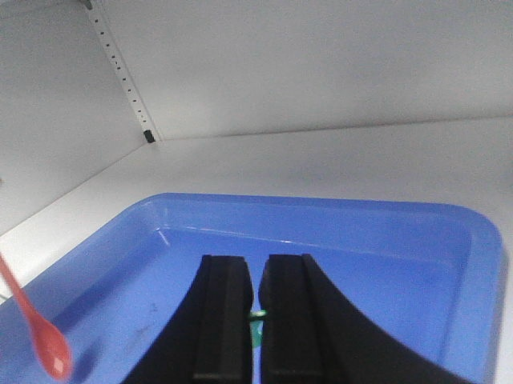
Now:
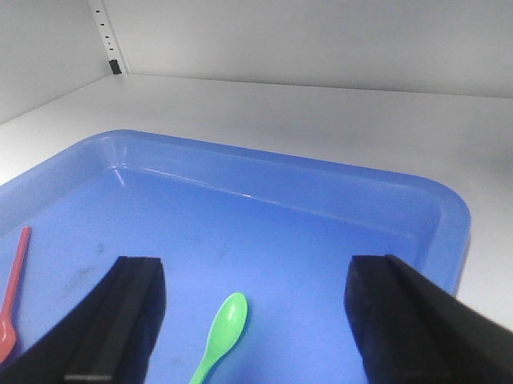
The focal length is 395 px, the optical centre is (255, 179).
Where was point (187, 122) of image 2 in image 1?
[220, 179]
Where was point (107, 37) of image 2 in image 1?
[139, 111]
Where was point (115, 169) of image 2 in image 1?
[159, 230]
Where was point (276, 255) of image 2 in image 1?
hidden
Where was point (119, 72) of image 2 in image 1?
[152, 140]
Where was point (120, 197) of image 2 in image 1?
[166, 256]
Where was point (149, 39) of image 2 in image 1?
[177, 108]
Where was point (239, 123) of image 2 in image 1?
[268, 173]
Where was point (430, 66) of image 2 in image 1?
[443, 96]
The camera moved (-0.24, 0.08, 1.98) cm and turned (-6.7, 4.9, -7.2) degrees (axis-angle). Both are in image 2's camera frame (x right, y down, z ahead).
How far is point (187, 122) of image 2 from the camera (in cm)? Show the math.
Same point in image 1: (220, 179)
Lens distortion: small
Without the rotation = (220, 179) rotated by (6.7, -4.9, 7.2) degrees = (188, 126)
Shift in y = 126 − 122 = 4 px, too small to triangulate
Estimated depth ≈ 44.9 cm
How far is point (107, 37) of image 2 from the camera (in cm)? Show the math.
Same point in image 1: (139, 111)
Lens distortion: small
Without the rotation = (139, 111) rotated by (6.7, -4.9, 7.2) degrees = (110, 42)
Shift in y = 42 − 37 = 5 px, too small to triangulate
Estimated depth ≈ 64.0 cm
